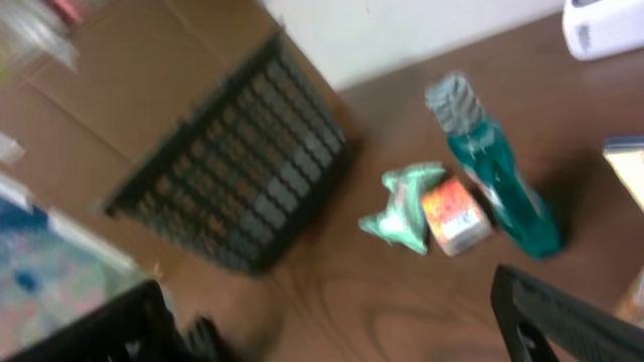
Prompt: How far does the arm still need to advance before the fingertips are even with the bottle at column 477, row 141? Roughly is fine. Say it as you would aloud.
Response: fifteen centimetres

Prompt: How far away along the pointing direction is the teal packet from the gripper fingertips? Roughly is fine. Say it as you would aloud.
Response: twenty-five centimetres

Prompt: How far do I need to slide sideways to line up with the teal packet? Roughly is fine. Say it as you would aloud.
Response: nine centimetres to the right

